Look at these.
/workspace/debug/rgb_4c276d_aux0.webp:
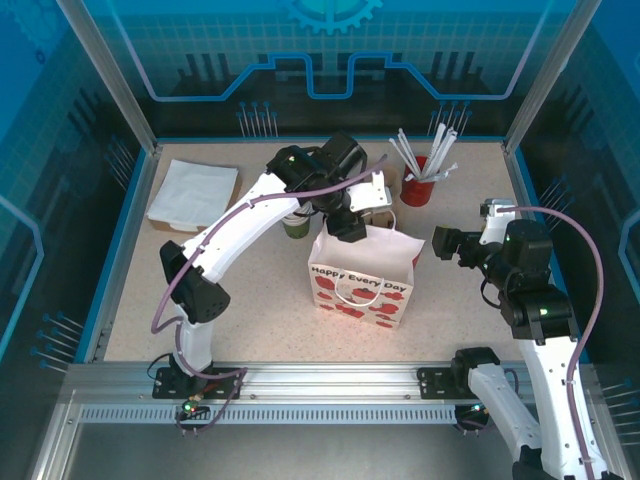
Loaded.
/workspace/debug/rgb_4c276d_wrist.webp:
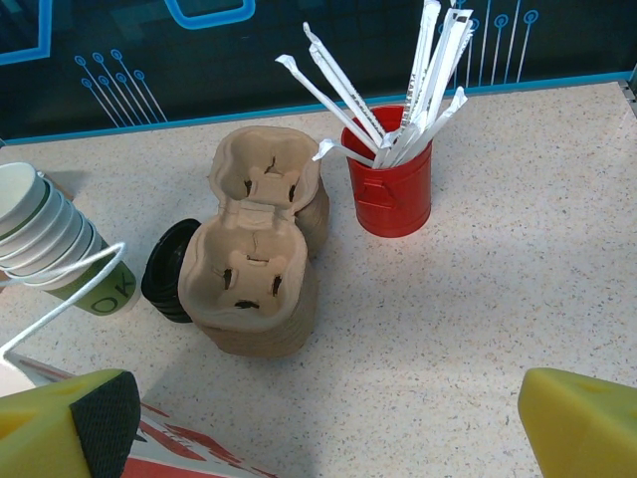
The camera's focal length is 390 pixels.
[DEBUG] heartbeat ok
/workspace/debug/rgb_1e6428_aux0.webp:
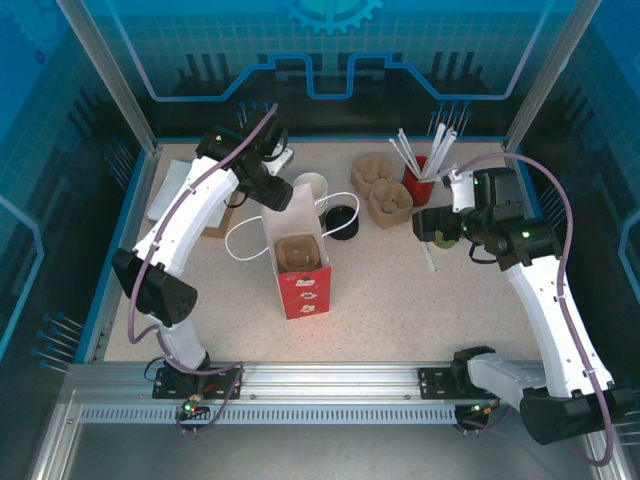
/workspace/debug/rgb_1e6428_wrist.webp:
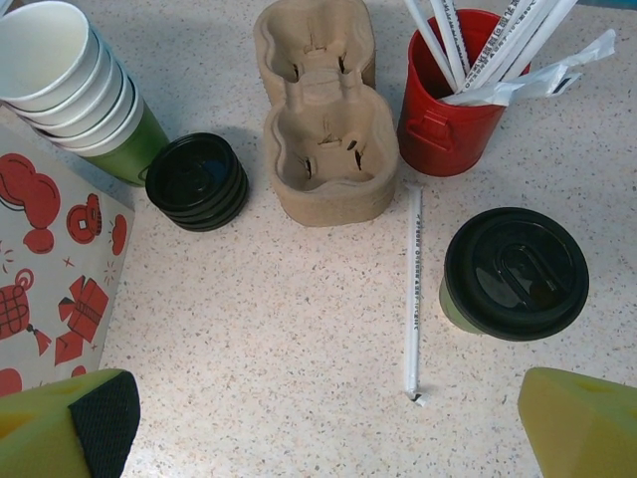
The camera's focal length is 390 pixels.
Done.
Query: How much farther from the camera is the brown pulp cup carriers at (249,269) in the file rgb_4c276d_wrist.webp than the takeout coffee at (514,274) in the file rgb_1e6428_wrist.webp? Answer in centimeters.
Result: 13.1
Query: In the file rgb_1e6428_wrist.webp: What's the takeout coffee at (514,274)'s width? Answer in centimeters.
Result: 8.8
